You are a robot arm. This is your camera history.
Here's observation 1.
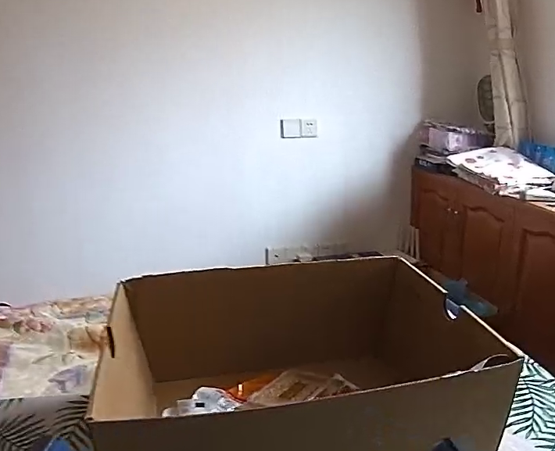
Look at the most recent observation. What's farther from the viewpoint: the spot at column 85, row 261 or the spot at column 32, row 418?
spot at column 85, row 261
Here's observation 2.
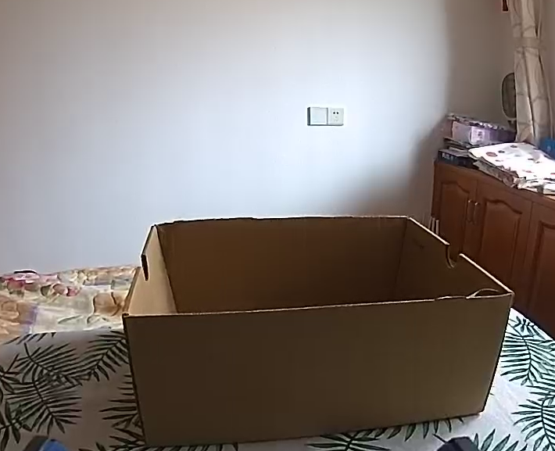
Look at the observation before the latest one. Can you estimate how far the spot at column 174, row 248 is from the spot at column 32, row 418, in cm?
173
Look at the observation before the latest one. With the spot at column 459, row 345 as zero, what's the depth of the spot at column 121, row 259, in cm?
169
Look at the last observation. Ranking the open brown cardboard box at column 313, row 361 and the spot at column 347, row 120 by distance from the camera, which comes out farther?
spot at column 347, row 120
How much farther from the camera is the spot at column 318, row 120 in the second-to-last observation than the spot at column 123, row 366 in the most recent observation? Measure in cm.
171
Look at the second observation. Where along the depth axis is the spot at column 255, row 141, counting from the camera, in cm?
216
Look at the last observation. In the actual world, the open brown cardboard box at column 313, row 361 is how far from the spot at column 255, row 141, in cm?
189
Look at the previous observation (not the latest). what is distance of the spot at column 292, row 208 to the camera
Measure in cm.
224
